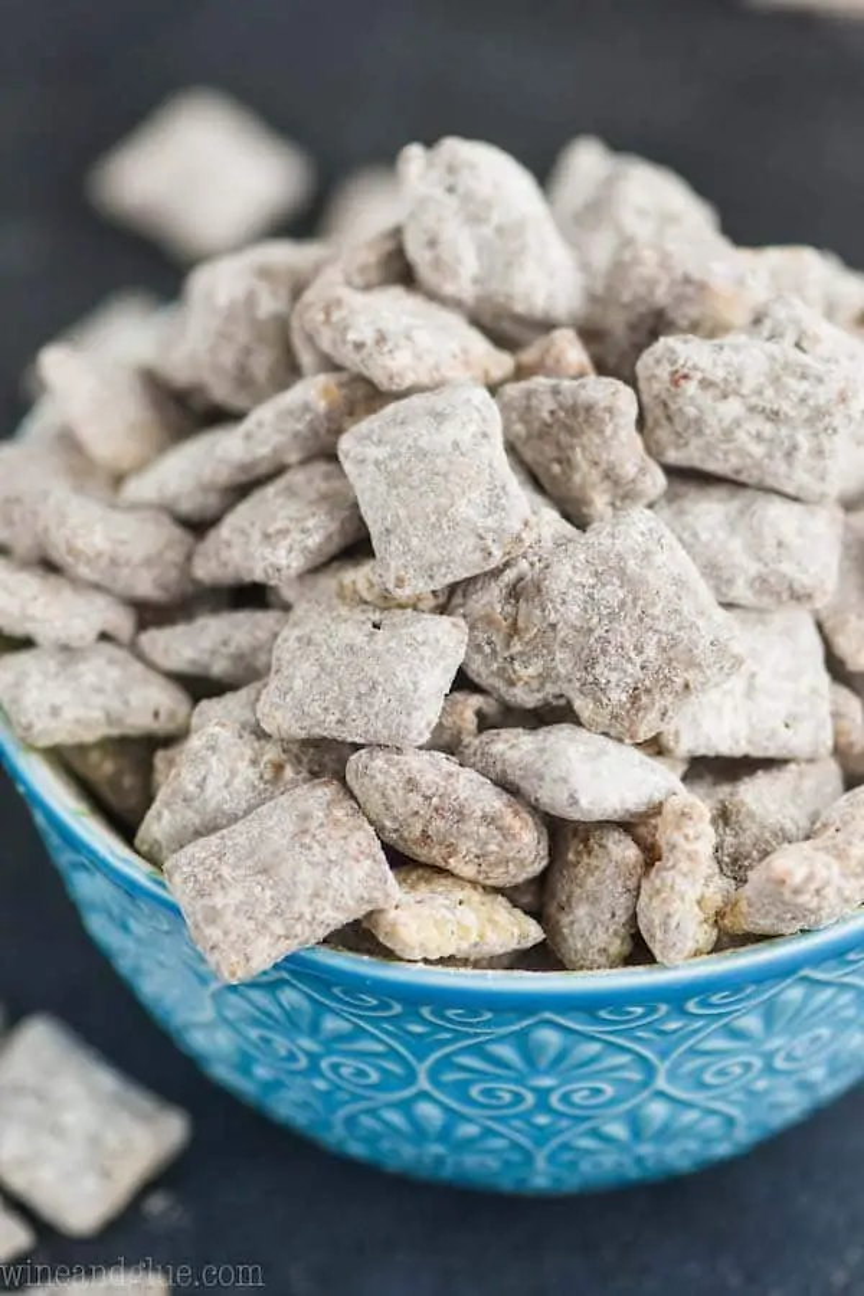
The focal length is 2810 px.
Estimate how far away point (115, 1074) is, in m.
0.369
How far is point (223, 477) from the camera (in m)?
0.319
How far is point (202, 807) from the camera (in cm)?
30.1
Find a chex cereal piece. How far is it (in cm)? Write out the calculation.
Position in the image: (281, 880)
Edge pixels: (189, 926), (370, 831)
Size in pixels = sqrt((370 - 189)**2 + (926 - 831)**2) = 204 px
Actual size ~ 2.1 cm
Depth = focal length * actual size / size in pixels = 2810 * 2.1 / 204 = 28.9 cm
